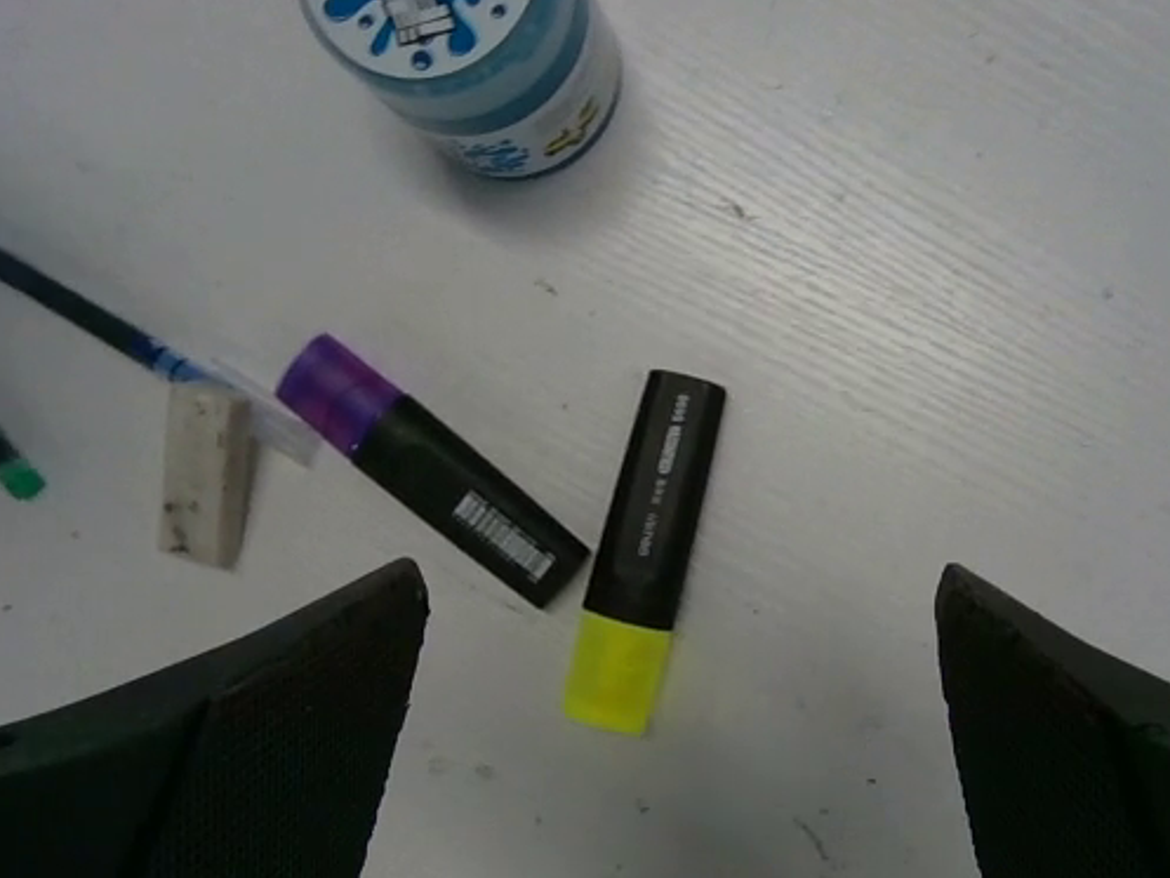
How long does the whitish eraser measure from end to end in centimeters? Just the number.
5.6
please estimate depth for the whitish eraser
Use centimeters. Just the number.
27.8
